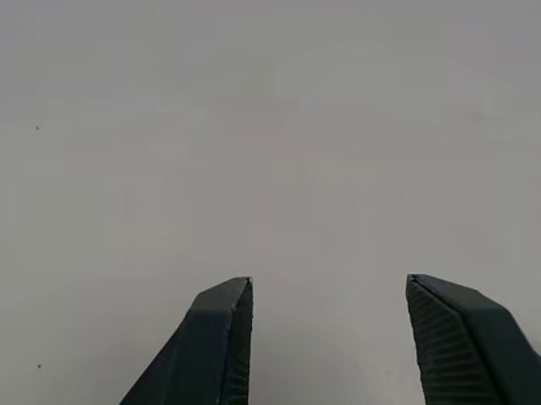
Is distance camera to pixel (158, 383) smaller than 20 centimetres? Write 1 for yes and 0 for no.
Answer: 1
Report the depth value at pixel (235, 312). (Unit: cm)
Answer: Around 8.1 centimetres
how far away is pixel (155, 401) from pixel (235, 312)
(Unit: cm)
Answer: Around 2.1 centimetres
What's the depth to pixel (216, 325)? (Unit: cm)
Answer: Around 7.5 centimetres
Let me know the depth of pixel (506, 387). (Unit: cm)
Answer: Around 6.2 centimetres
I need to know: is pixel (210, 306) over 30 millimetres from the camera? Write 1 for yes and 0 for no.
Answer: 1
